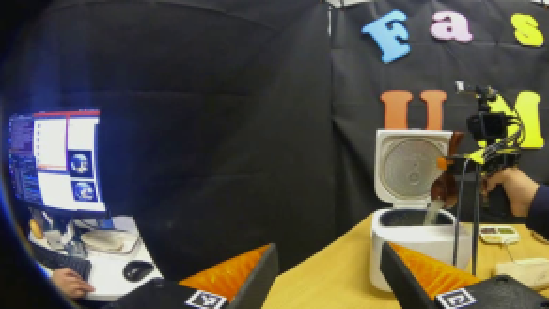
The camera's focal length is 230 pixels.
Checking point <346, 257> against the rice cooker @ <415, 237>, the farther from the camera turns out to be point <346, 257>.
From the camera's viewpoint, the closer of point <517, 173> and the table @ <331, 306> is point <517, 173>.
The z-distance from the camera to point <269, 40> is 0.893 metres.
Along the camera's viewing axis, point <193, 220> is 0.789 metres out.
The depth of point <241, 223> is 0.894 metres.
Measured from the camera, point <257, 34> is 0.853 metres away.
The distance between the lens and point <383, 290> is 0.362 metres.
